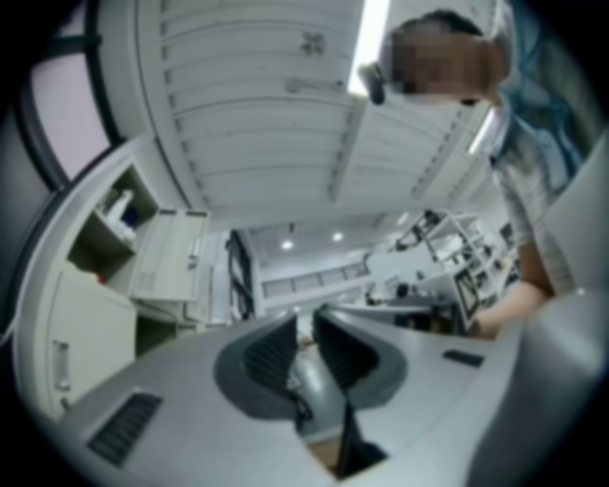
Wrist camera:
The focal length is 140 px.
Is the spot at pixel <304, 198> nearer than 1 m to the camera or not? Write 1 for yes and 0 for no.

0

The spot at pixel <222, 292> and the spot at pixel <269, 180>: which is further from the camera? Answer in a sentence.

It's the spot at pixel <269, 180>.

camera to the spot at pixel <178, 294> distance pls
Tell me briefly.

Around 0.37 m.

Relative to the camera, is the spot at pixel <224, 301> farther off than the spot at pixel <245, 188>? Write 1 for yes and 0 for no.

0

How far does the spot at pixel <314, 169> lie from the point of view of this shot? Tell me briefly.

1.67 m or so.

